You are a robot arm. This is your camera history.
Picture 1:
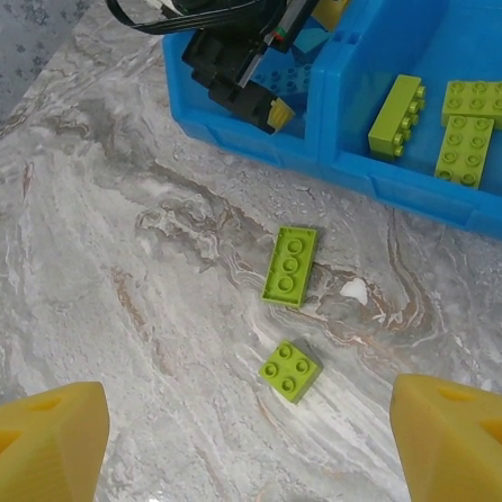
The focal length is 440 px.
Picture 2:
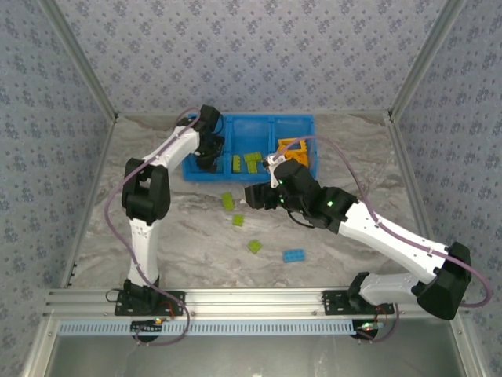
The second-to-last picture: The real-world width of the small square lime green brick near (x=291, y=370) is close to 3.4 cm.
